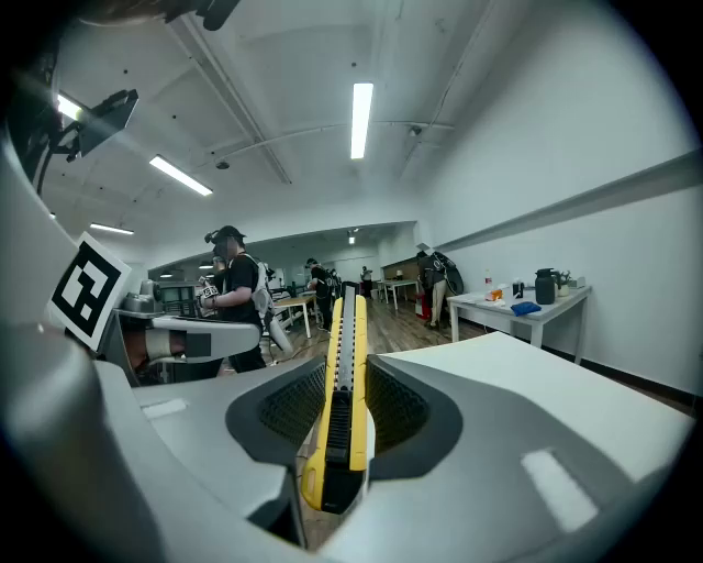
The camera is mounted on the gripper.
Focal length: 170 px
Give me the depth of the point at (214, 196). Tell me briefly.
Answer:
The point at (214, 196) is at a depth of 301.9cm.
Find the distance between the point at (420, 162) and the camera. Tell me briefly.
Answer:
In this image, the depth of the point at (420, 162) is roughly 252.2cm.
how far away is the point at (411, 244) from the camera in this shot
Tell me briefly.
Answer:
From the viewpoint of this photo, the point at (411, 244) is 397.3cm away.
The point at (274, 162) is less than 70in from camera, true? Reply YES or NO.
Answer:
NO.
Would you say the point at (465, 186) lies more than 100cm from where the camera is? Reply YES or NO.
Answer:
YES.
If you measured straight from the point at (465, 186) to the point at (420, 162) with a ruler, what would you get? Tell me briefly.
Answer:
distance from the point at (465, 186) to the point at (420, 162) is roughly 117.3cm
